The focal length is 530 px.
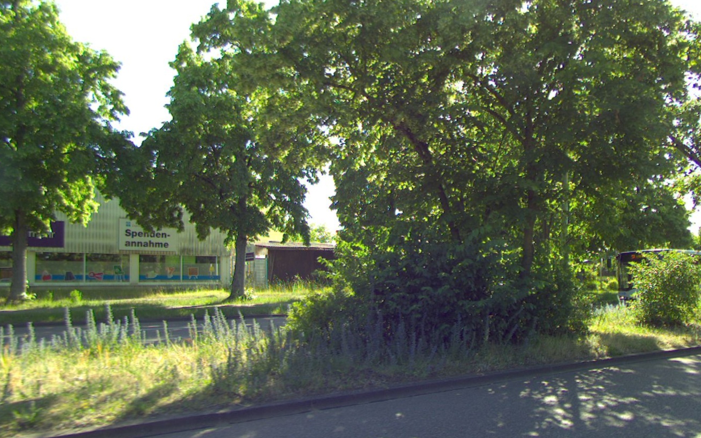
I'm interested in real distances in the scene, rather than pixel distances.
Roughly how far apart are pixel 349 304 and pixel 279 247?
101ft

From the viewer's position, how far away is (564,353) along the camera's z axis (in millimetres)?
8251

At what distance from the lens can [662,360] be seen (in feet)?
28.4

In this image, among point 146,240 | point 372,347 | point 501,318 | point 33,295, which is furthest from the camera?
point 146,240

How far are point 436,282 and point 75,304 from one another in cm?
1616

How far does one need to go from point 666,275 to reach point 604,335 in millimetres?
5353

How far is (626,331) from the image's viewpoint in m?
10.1

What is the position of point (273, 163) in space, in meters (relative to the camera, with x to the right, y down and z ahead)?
(-4.61, -3.17, 31.48)

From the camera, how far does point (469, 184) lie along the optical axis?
9326mm

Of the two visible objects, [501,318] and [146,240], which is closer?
[501,318]

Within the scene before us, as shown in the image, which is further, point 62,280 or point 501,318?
point 62,280

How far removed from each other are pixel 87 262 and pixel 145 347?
26.5 metres

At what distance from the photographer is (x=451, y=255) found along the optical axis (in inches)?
328

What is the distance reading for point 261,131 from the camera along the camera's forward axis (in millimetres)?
8866

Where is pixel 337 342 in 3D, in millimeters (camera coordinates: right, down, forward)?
(-198, 1799, 7876)

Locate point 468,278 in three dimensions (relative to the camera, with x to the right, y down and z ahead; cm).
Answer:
(179, 88, 803)

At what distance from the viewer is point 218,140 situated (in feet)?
75.0

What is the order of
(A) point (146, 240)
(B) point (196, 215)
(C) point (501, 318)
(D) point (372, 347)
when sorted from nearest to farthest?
1. (D) point (372, 347)
2. (C) point (501, 318)
3. (B) point (196, 215)
4. (A) point (146, 240)

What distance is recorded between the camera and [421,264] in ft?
26.4

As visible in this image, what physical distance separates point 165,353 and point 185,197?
2322 cm

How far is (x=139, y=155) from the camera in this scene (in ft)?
73.7

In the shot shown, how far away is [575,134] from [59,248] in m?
30.1

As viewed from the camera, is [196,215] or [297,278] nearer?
[196,215]
